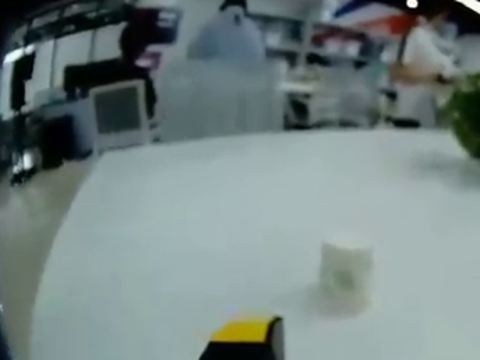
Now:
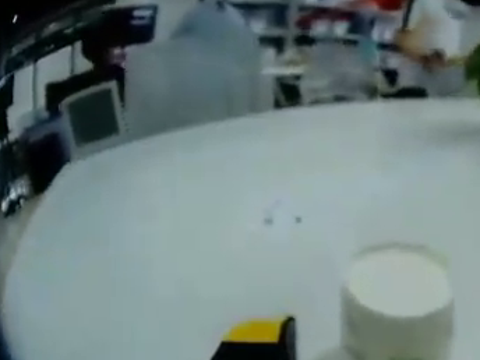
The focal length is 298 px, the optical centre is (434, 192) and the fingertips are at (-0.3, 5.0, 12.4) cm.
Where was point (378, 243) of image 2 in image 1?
[357, 258]
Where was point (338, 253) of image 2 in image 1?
[323, 265]
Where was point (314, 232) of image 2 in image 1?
[304, 245]
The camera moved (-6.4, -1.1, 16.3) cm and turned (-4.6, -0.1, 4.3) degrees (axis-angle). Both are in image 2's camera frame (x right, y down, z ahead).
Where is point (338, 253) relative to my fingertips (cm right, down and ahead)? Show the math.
Match in image 1: (323, 265)
Lens distortion: small
With the camera's turn undone = (323, 265) rotated by (4.6, 0.1, -4.3) degrees = (330, 248)
Disparity in x = 330 − 338 = -8 px, too small to triangulate
Estimated depth ≈ 26.2 cm
Right of the camera ≈ -8.9 cm
Down from the camera ≈ 5.6 cm
From the fingertips = (right, down, depth) − fingertips = (-8.9, 5.6, 26.2) − (-0.3, 5.0, 12.4) = (-8.6, 0.6, 13.8) cm
Would the fingertips close on that exact spot? no
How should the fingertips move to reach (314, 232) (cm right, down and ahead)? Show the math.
Match in image 1: (304, 245)
Lens distortion: too large to triangulate
Estimated depth ≈ 28.5 cm
Right of the camera ≈ -12.2 cm
Down from the camera ≈ 4.1 cm
From the fingertips = (right, down, depth) − fingertips = (-12.2, 4.1, 28.5) − (-0.3, 5.0, 12.4) = (-11.9, -0.9, 16.1) cm
Would the fingertips close on that exact spot? no
